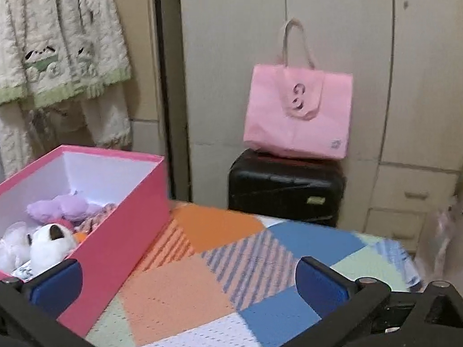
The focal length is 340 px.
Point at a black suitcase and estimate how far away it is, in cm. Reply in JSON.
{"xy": [286, 187], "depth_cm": 94.3}
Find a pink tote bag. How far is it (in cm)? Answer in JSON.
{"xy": [299, 113], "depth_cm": 93.4}
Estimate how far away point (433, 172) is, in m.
0.96
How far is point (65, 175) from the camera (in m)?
0.58
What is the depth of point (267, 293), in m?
0.39
